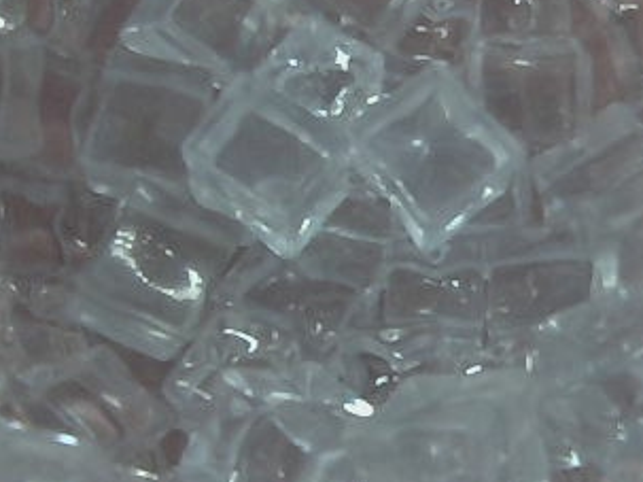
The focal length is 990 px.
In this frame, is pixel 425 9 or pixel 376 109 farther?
pixel 425 9

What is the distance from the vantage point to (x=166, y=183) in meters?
0.193

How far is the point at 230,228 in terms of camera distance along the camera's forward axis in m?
0.191

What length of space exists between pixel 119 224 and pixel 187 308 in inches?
0.86

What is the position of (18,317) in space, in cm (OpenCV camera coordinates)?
(-5.3, 1.3, 18.0)

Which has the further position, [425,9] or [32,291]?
[425,9]

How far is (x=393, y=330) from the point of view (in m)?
0.184

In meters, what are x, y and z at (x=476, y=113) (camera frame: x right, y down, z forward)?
(0.030, -0.024, 0.187)

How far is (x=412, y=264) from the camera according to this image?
7.42 inches

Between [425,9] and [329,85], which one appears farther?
[425,9]

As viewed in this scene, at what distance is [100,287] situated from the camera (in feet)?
0.610

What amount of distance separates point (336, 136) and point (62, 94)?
54mm

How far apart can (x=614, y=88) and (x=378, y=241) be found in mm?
61

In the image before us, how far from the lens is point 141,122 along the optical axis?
19.6 cm

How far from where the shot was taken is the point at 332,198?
18.7 centimetres

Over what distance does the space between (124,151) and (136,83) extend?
0.014 metres

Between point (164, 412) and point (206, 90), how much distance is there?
6.2 centimetres

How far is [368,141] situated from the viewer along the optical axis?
186 millimetres

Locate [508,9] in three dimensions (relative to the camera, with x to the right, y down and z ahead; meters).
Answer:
(0.040, -0.050, 0.207)

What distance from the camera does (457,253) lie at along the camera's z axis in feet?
0.616

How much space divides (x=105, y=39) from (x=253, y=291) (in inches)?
2.31
